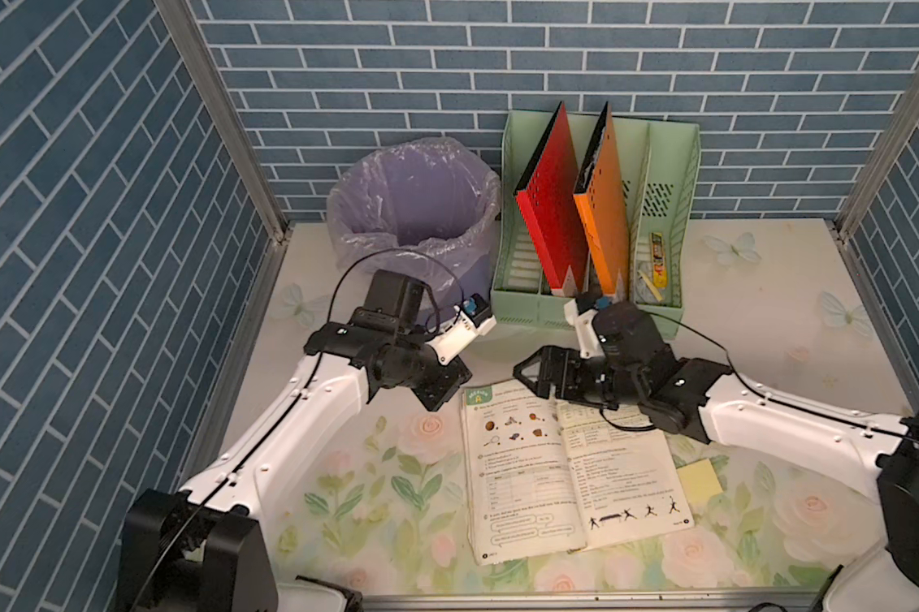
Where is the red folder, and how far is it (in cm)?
(551, 199), 87.3 cm
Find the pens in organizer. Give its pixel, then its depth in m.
(657, 241), 1.190 m
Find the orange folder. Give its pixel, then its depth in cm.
(600, 198), 89.0 cm
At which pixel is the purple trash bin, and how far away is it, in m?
(427, 206), 1.013 m
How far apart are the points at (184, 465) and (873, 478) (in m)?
0.968
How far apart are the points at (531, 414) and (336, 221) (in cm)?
40.6
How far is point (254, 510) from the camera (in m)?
0.436
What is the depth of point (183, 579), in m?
0.440
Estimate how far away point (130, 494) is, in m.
0.821
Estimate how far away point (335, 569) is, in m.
0.820
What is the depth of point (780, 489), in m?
0.887
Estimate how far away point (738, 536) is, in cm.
84.7
